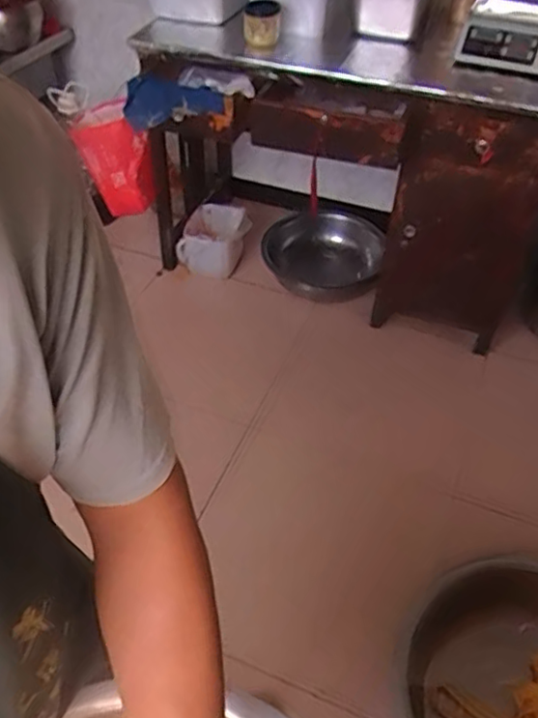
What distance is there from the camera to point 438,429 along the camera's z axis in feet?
6.27

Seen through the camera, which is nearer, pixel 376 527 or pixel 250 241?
pixel 376 527

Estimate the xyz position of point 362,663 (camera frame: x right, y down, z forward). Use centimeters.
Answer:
(21.8, 70.7, 145.3)

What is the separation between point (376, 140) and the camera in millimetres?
1529

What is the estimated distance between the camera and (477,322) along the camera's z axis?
1.94m

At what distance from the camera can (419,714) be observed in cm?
131.0

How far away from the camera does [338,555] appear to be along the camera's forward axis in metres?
1.72

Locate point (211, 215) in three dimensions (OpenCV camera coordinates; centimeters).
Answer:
(-20.4, -50.4, 216.1)

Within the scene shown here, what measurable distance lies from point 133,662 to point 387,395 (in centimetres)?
163.7

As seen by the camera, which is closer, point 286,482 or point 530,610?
point 530,610

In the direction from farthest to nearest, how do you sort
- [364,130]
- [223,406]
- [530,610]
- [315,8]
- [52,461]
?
[223,406]
[315,8]
[364,130]
[530,610]
[52,461]

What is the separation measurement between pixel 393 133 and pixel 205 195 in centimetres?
89.1

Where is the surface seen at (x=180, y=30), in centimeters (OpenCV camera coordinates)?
(-26.9, -99.4, 184.4)

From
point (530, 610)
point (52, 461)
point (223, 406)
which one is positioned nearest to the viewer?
point (52, 461)

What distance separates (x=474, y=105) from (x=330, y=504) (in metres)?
1.13

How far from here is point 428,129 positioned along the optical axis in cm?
157.4

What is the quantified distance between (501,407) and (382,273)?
0.57m

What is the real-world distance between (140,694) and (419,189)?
5.015ft

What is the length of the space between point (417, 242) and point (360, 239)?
0.44 metres

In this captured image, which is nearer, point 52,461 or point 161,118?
point 52,461

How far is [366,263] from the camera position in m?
2.18

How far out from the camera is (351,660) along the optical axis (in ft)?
4.82

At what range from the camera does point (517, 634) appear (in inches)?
52.74
